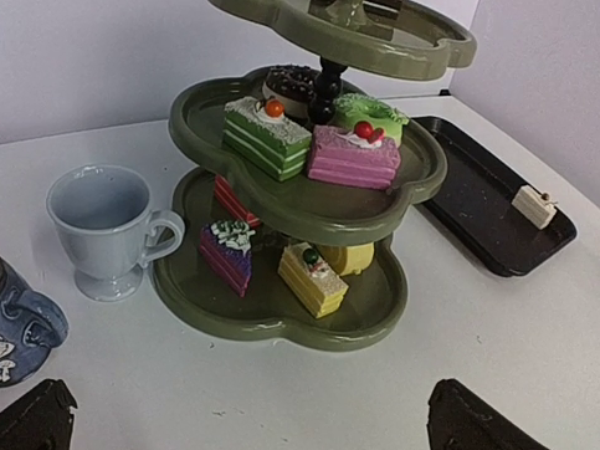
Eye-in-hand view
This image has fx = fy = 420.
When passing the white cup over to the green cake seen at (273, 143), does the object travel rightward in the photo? yes
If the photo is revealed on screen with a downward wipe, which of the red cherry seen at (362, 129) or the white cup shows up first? the red cherry
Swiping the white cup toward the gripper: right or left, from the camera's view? right
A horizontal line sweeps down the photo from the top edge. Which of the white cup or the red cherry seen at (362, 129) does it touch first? the red cherry
